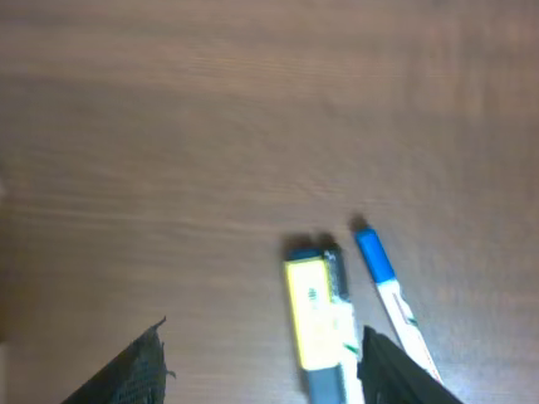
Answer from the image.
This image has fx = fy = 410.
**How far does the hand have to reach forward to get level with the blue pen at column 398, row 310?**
160 millimetres

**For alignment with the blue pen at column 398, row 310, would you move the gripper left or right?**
Right

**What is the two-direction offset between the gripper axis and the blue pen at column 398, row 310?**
94 millimetres to the right, then 119 millimetres down

